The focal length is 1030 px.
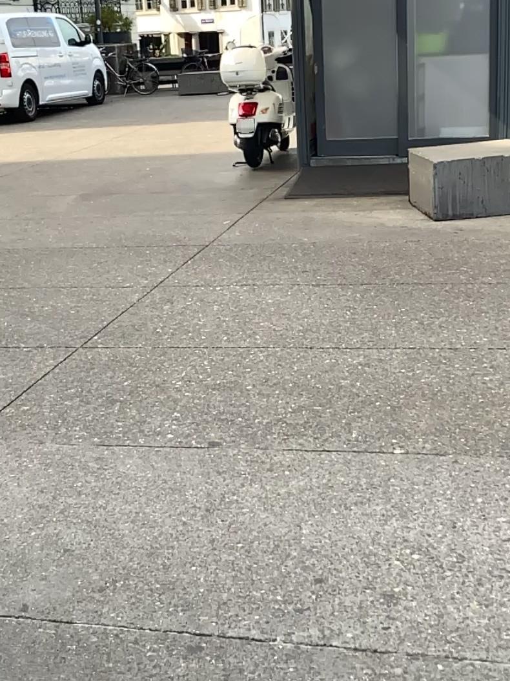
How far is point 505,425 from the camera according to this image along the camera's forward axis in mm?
3595

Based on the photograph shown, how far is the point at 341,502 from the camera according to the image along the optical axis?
3.13m

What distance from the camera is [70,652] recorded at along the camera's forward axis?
2469mm

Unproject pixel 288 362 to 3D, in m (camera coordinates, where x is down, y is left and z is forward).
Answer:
(0.09, -0.14, 4.37)

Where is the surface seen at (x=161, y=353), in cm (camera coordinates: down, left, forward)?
(6, 41, 461)

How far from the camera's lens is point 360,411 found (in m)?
3.82

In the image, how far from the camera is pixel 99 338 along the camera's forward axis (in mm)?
4872

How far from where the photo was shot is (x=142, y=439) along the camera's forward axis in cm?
370

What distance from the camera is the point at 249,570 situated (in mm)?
2783

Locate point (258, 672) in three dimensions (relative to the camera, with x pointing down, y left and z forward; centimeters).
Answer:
(75, -1, 236)

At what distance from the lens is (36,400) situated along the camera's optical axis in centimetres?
415

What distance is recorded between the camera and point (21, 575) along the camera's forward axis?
282 cm
